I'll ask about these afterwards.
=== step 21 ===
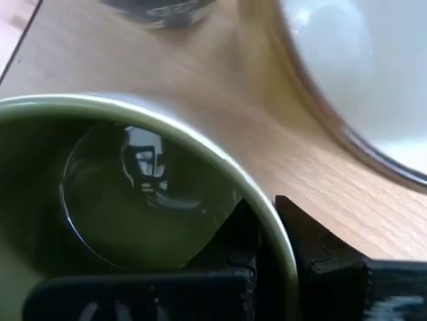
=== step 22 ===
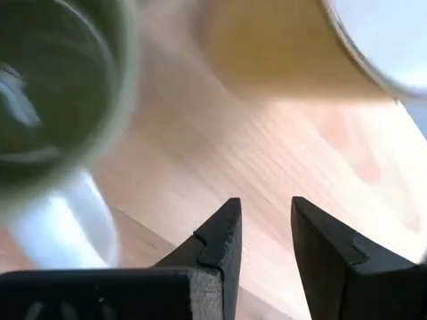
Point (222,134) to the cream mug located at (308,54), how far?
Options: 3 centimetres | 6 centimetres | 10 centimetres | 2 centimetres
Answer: 10 centimetres
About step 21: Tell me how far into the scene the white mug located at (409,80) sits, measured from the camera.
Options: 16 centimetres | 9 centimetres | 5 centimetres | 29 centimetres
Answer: 16 centimetres
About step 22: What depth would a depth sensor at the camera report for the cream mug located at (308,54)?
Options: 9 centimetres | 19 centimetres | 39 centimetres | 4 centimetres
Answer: 9 centimetres
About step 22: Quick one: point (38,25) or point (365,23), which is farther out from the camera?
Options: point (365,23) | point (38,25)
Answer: point (38,25)
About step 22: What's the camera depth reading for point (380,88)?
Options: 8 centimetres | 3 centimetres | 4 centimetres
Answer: 8 centimetres
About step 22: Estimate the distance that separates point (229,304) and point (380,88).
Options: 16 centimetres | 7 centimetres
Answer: 7 centimetres
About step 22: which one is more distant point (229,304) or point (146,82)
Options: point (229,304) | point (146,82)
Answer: point (146,82)
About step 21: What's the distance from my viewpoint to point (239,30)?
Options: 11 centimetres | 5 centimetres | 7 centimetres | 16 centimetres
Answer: 16 centimetres
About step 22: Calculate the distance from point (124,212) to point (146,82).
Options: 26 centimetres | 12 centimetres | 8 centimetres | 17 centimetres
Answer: 8 centimetres
